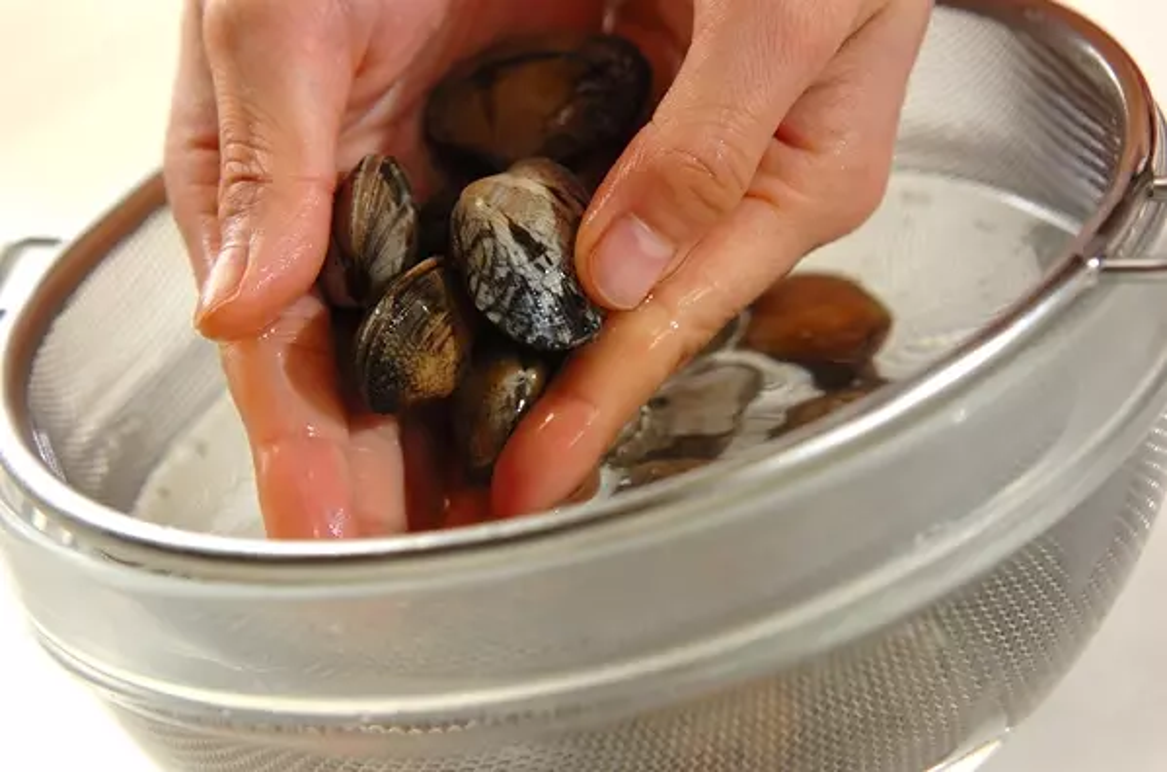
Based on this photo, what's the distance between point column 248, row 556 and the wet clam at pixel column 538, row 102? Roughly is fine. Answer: about 122 mm
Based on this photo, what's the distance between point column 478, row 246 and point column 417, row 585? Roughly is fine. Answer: about 67 mm
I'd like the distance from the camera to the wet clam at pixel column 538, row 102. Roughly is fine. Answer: about 387 mm
